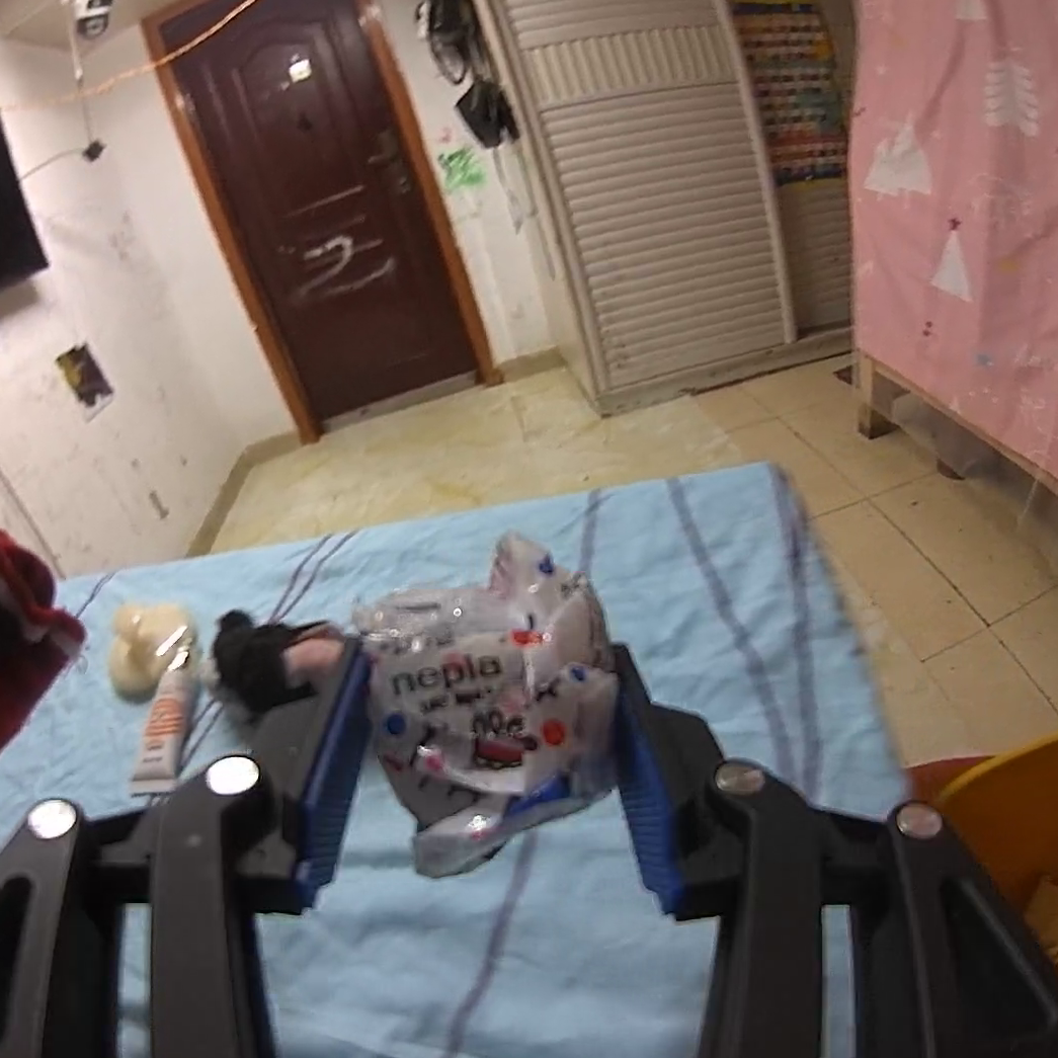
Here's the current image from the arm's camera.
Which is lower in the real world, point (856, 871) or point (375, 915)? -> It's point (375, 915).
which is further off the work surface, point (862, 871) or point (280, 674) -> It's point (862, 871).
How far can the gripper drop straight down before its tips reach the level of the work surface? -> I'd estimate 8.3 cm.
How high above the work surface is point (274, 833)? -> Its height is 11.7 cm.
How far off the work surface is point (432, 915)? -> Its height is 0.0 cm.
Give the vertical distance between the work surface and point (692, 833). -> It's 10.1 cm up.
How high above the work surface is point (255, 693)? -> Its height is 2.0 cm.
